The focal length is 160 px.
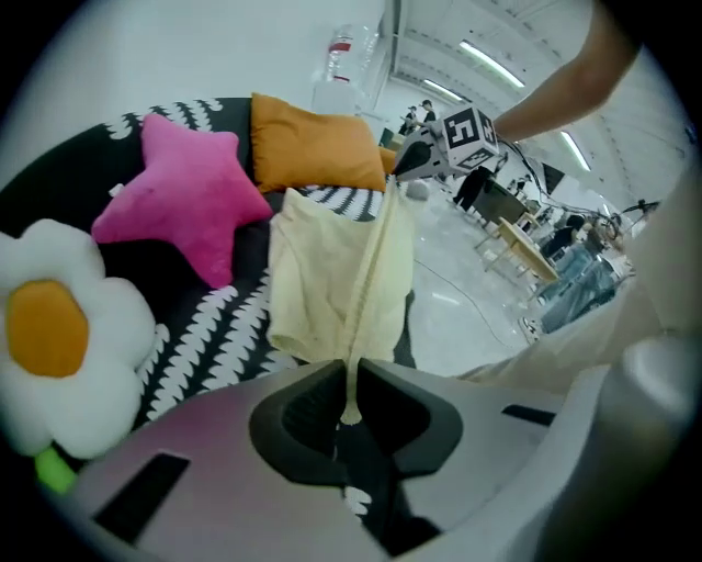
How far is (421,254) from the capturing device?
1262 millimetres

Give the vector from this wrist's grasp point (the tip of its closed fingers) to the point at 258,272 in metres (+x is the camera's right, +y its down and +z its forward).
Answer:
(-0.177, -0.065, 0.176)

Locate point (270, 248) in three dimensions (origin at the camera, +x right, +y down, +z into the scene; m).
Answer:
(-0.155, -0.060, 0.303)

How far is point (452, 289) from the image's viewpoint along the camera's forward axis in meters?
1.11

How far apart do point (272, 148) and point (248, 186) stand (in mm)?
217

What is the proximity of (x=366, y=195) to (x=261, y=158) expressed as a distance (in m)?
0.39

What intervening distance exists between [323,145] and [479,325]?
136.2cm

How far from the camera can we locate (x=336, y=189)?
0.57m

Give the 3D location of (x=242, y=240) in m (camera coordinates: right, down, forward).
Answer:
(-0.227, -0.082, 0.314)

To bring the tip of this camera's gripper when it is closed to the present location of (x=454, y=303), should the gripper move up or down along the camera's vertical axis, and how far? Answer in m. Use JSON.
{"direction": "down", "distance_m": 0.114}

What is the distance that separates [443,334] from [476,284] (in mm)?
707

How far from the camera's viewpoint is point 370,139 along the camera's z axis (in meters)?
0.58

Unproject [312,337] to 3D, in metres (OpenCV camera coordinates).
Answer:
(-0.051, 0.079, 0.214)

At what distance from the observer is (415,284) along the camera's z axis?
3.400 ft

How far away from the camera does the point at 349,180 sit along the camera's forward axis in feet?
1.89

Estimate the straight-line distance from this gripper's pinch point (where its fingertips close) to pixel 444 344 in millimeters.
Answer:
944

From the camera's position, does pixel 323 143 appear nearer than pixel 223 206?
No

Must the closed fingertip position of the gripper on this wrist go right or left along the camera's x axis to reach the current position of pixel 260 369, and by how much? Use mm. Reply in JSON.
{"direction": "left", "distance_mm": 125}

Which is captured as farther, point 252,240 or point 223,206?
point 252,240

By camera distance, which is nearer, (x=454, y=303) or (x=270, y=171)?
(x=270, y=171)

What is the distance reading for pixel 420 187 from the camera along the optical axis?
182.4cm

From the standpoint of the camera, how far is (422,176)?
0.27 metres

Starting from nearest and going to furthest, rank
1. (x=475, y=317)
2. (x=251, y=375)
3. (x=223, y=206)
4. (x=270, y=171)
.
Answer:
(x=251, y=375), (x=223, y=206), (x=270, y=171), (x=475, y=317)

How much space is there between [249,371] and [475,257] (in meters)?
2.00

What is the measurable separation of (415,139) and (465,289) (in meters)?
1.25

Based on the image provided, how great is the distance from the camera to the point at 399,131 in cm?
321.3

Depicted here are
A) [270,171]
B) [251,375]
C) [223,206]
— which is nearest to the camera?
[251,375]
